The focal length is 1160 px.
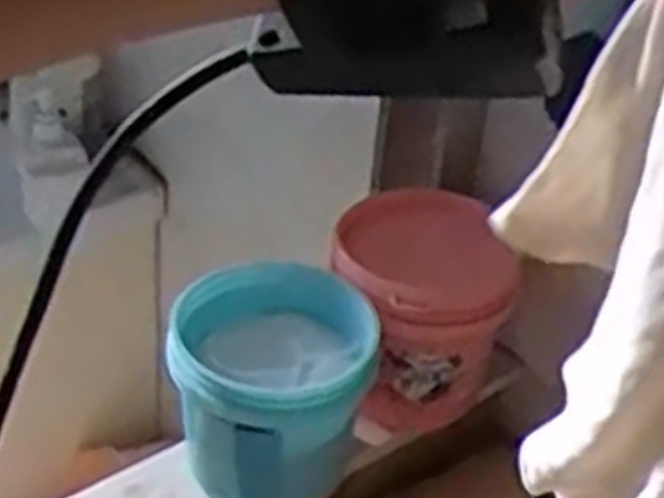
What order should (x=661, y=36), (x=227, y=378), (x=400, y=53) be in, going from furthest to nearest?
(x=227, y=378)
(x=661, y=36)
(x=400, y=53)

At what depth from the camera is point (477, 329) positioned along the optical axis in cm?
73.9

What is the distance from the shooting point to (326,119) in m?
1.10

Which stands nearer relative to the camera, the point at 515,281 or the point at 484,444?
the point at 515,281

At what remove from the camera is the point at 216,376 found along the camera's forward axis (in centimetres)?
66.6

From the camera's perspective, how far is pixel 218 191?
3.803 feet

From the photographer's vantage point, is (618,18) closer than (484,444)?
Yes

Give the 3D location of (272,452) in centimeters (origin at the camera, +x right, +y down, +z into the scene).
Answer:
(-3.4, 11.8, 67.2)

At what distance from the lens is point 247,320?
2.375 ft

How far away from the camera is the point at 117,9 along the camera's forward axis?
0.704ft

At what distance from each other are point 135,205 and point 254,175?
121 millimetres

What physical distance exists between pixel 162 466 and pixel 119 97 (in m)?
0.43

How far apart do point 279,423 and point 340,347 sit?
7.0cm

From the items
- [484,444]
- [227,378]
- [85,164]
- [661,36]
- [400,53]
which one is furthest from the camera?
[85,164]

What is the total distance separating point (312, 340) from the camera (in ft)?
2.38

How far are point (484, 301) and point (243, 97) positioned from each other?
1.303 ft

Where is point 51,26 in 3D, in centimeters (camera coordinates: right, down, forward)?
(-5.3, -4.2, 21.9)

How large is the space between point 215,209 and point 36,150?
0.18 meters

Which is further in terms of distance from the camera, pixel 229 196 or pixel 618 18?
pixel 229 196

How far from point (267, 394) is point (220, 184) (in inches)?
20.48

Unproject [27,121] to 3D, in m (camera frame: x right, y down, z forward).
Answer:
(-0.281, -0.118, 1.084)

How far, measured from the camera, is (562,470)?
1.094 feet

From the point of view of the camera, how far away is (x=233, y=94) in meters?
1.03
